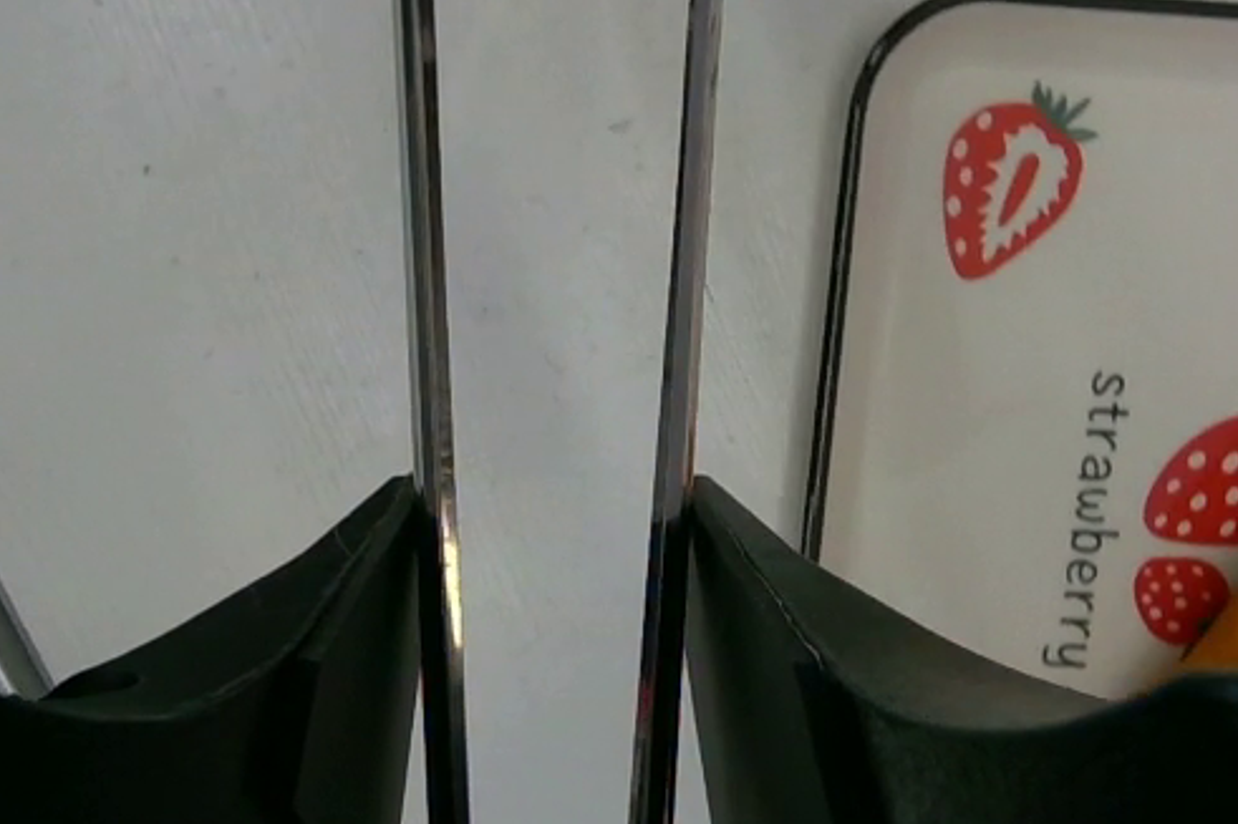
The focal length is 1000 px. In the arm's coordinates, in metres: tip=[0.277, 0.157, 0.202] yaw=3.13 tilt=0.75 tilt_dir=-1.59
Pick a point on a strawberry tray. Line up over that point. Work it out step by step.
Strawberry tray: at (1082, 399)
Where the gripper would land: (556, 331)
Error right in the image ≈ 0.181 m
Error up in the image ≈ -0.024 m
Image right, in the arm's axes = (cos(yaw), sin(yaw)) = (cos(3.13), sin(3.13)) = (-1.000, 0.012)
Image up, in the arm's axes = (-sin(yaw), cos(yaw)) = (-0.012, -1.000)
Move = error right × image right + error up × image up = 0.181 × (-1.000, 0.012) + (-0.024) × (-0.012, -1.000) = (-0.181, 0.026) m
Goal = tip + move = (0.277, 0.157) + (-0.181, 0.026) = (0.096, 0.183) m
Distance to move = √((-0.181)² + 0.026²) = 0.183 m
Lined up before the move (within 0.02 m)? 0.183 ≥ 0.02, so no
